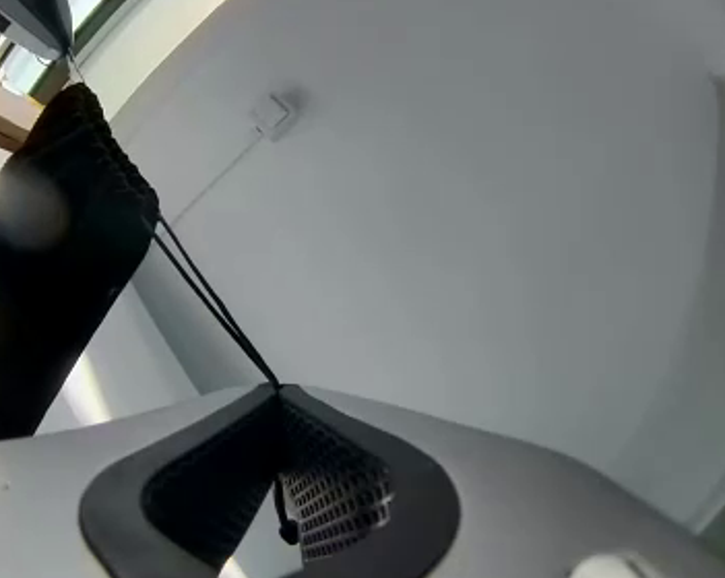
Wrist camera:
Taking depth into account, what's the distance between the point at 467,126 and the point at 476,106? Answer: Just about 57 millimetres.
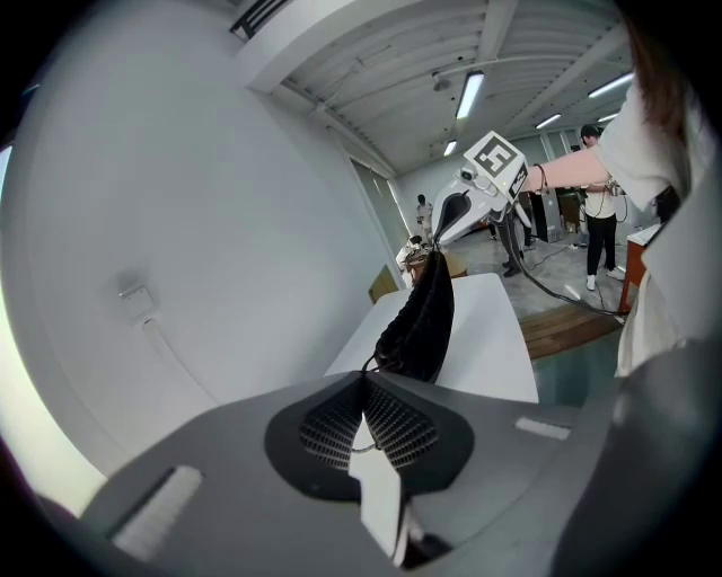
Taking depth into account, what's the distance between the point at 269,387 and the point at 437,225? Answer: Just about 682 millimetres.
